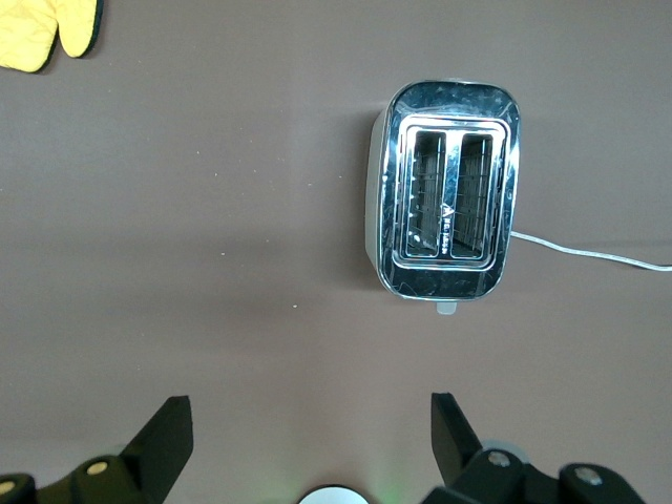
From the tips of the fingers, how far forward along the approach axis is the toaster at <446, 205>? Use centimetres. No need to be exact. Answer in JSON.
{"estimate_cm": 30}
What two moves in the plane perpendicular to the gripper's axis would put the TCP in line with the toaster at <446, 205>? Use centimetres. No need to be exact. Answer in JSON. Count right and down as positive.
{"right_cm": 13, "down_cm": -8}
